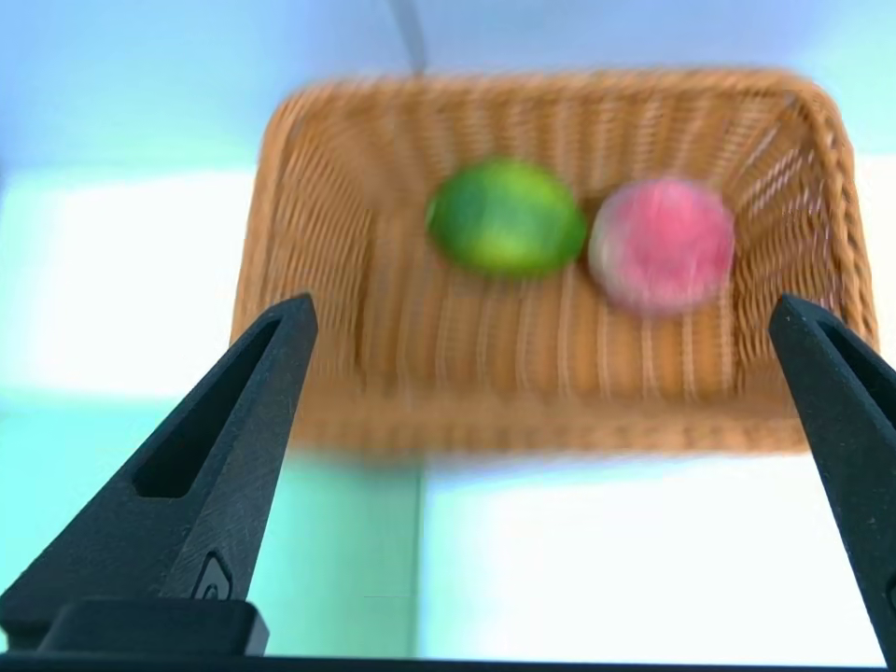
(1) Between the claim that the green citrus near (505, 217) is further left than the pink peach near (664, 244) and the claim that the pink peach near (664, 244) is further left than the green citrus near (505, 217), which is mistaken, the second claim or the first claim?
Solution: the second claim
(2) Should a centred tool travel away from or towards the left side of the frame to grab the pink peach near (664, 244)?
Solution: away from
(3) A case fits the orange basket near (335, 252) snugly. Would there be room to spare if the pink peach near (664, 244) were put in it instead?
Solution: yes
